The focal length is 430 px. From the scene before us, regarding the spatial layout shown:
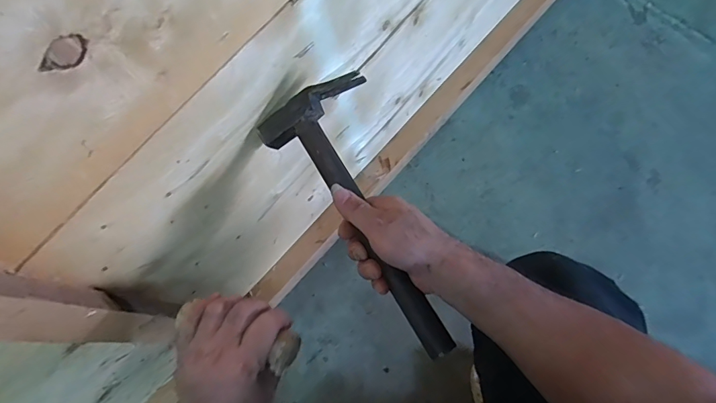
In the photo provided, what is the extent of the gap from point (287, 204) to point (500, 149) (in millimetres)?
421

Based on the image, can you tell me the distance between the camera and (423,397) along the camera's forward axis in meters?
0.731

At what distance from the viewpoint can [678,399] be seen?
11.98 inches

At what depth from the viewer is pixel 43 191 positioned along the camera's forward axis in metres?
0.332

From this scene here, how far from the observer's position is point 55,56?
282 mm

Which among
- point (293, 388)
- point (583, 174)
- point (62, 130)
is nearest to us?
point (62, 130)

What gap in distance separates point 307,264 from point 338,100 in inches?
12.28

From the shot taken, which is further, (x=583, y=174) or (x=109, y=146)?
(x=583, y=174)

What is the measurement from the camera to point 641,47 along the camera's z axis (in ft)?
2.769

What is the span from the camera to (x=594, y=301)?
42.2cm

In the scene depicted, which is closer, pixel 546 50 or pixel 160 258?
pixel 160 258

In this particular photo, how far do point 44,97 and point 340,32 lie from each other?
29.6cm

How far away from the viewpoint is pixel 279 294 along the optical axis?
737 millimetres

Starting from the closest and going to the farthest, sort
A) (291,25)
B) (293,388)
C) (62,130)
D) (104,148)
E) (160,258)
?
(62,130) < (104,148) < (291,25) < (160,258) < (293,388)

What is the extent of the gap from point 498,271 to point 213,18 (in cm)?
31.4

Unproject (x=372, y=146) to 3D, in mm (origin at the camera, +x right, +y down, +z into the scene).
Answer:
(24, -91, 723)

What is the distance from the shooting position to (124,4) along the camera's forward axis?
0.963ft

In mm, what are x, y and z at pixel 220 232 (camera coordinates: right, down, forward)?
(-170, 39, 538)

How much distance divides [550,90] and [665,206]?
29.4 cm

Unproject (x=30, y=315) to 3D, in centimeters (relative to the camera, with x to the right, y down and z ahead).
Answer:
(-24.6, 8.6, 32.7)

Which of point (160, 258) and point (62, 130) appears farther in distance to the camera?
point (160, 258)

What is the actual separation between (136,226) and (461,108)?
1.972 feet

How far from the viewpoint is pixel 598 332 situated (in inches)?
13.41
